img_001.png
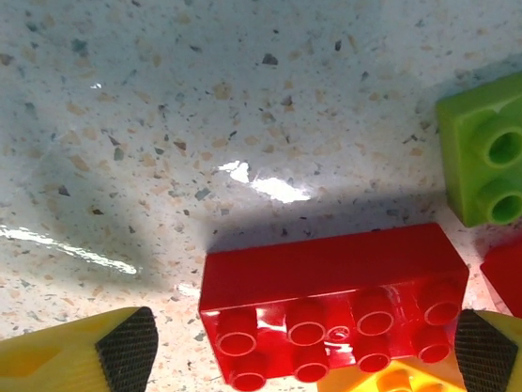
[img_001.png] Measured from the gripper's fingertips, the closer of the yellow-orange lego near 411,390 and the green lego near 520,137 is the yellow-orange lego.
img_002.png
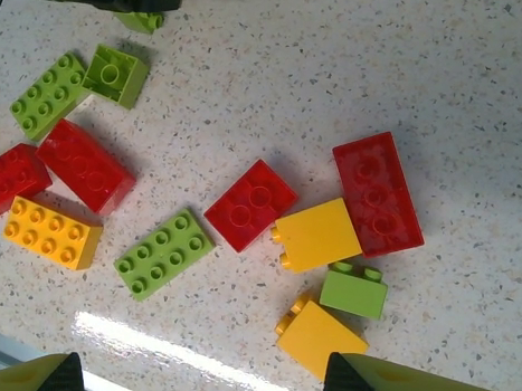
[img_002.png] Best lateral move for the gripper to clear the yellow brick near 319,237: left.
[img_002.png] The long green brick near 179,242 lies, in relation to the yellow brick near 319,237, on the left side of it in the image.
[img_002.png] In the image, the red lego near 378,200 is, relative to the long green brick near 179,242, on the right.
